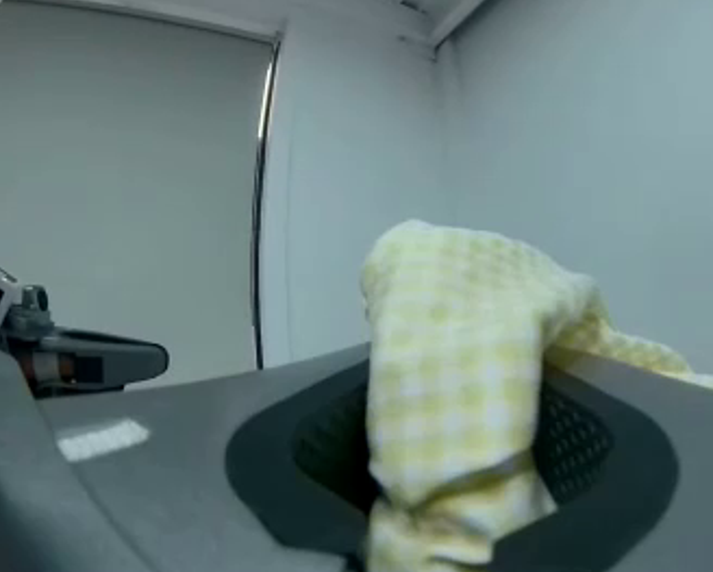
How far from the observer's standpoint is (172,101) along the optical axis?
58.15 inches

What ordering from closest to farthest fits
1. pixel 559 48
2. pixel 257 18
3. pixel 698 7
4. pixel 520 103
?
pixel 698 7, pixel 559 48, pixel 520 103, pixel 257 18

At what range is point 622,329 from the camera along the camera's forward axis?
0.99 metres

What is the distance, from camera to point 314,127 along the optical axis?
150.8 centimetres

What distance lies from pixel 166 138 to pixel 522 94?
1755 millimetres

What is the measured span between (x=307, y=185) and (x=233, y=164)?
0.42m

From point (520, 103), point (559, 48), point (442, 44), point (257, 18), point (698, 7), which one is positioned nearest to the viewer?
point (698, 7)

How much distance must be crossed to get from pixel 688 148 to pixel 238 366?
1992 mm

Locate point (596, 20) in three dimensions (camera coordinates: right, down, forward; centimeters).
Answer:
(92.2, -104.6, 78.4)

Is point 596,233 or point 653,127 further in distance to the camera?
point 596,233

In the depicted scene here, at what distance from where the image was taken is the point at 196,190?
1.54 m

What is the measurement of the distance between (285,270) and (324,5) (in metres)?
1.42

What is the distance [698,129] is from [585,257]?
65.4 cm

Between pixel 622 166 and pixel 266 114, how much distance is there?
170.9 centimetres

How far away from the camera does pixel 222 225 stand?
1.58m

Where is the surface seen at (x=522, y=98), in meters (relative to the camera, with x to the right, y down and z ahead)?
(0.761, -0.874, 1.242)

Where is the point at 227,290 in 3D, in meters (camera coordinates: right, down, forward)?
(-0.589, 0.035, 1.589)

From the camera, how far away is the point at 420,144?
1701 mm

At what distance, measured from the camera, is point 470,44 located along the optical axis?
1.51 metres

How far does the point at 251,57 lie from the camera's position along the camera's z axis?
5.168ft

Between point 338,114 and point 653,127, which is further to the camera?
point 338,114

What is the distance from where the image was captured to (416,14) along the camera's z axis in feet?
5.26

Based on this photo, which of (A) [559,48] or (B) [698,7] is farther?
(A) [559,48]
